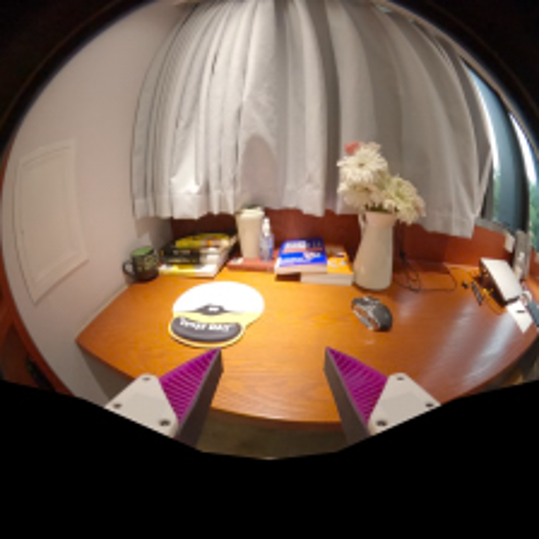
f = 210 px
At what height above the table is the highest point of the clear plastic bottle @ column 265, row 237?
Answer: 14.5 centimetres
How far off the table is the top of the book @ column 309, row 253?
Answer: 6.4 centimetres
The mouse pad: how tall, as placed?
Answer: 1.9 centimetres
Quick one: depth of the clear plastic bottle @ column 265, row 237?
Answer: 63.1 centimetres
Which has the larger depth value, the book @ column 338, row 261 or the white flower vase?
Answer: the book
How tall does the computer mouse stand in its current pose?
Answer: 3.5 centimetres
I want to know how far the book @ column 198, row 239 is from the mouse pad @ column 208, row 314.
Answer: 32.1 centimetres
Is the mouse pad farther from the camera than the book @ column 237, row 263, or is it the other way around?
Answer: the book
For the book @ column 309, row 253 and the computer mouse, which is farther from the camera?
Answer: the book
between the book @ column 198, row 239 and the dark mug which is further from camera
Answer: the book
